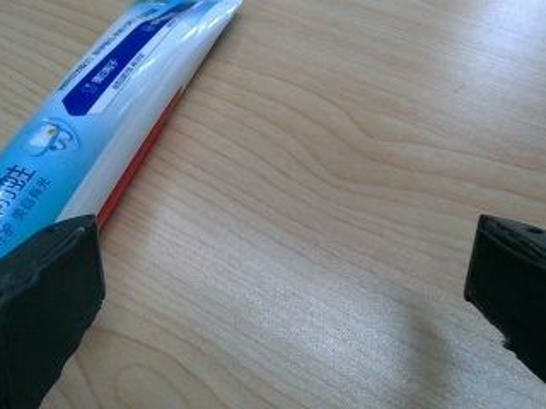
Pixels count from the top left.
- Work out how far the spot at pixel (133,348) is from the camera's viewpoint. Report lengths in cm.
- Roughly 11 cm.
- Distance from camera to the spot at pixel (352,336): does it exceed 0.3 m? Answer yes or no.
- No.
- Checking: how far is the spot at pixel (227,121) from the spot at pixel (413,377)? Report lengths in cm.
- Roughly 12 cm.
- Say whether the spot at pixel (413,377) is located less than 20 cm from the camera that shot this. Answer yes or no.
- Yes.
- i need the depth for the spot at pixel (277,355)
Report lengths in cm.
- Roughly 11 cm.
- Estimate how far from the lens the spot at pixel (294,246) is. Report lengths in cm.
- Roughly 13 cm.
